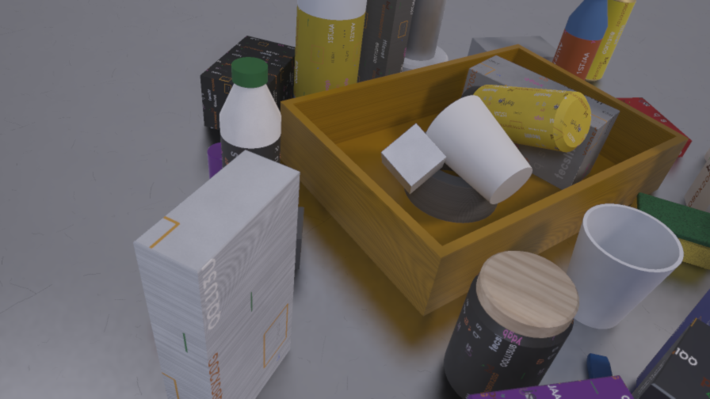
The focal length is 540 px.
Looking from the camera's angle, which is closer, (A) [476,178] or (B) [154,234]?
(B) [154,234]

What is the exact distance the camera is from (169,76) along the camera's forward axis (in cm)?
74.2

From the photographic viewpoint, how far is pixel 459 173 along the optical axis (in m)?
0.529

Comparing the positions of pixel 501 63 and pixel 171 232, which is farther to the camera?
pixel 501 63

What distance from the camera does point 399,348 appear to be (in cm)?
44.9

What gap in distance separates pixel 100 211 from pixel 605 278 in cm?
46.5

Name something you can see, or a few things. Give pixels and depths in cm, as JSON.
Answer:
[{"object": "jar", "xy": [537, 115], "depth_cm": 53.6}, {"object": "block", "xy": [413, 158], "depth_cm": 50.9}, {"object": "cup", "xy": [479, 149], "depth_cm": 50.4}]

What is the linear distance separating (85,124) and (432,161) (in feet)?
1.355

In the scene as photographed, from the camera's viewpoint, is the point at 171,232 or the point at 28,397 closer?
the point at 171,232

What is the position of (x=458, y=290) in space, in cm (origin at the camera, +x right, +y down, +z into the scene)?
(9.3, 8.2, 48.9)

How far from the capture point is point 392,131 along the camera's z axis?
692 millimetres

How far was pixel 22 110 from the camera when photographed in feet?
2.116

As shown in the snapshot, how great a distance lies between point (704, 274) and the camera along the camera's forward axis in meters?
0.557

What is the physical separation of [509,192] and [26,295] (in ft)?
1.430

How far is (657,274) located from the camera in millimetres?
423

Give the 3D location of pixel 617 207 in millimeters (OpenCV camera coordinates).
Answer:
(232, 7, 480)

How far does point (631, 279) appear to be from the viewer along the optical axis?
1.414ft

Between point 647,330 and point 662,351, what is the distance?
79mm
